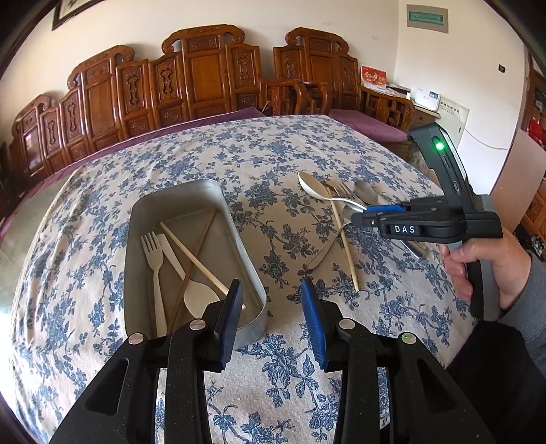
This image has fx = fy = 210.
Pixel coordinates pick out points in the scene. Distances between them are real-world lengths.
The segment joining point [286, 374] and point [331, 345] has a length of 4.7 inches.
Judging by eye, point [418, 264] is 9.3 inches from the camera.
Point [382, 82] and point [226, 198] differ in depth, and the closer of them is point [226, 198].
